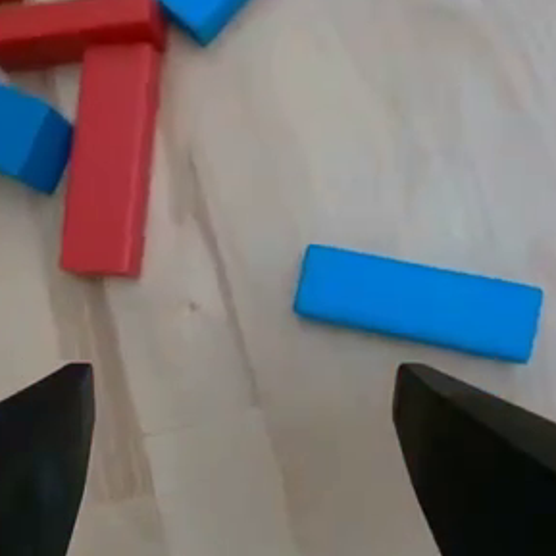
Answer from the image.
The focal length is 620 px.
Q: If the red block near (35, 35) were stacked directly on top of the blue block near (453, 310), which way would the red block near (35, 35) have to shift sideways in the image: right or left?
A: Right.
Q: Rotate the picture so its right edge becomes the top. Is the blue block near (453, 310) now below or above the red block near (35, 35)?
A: Above.
